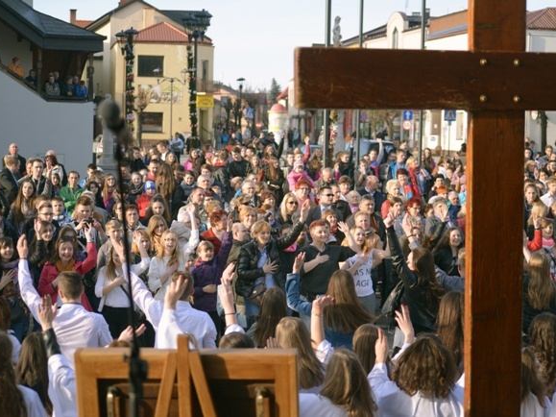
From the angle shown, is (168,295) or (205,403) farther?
(168,295)

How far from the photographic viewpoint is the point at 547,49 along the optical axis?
59691mm

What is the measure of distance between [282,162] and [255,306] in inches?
1111

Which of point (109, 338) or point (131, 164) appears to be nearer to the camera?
point (109, 338)

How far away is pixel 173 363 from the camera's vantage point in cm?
331

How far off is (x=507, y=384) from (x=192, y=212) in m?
8.19

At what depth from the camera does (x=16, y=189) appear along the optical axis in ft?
50.4

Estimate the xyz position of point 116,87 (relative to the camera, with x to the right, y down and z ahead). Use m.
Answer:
(-11.42, -8.53, 74.57)

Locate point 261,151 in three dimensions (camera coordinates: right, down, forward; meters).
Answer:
(-0.49, -1.72, 31.68)

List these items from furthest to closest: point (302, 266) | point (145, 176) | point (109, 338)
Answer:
1. point (145, 176)
2. point (302, 266)
3. point (109, 338)

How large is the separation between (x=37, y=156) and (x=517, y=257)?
2629 cm

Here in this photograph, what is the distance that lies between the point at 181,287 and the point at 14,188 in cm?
990

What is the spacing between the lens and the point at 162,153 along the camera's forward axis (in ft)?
88.3

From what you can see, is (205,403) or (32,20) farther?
(32,20)

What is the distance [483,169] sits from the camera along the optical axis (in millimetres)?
3701

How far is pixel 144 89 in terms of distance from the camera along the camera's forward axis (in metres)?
78.1

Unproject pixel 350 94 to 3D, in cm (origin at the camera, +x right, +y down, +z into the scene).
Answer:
(25, -39, 361)

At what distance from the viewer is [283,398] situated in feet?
10.9

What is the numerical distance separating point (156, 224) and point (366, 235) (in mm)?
2253

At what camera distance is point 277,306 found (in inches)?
307

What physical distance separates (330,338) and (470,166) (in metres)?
5.33

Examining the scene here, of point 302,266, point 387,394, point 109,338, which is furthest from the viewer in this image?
point 302,266

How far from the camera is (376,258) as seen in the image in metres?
11.3
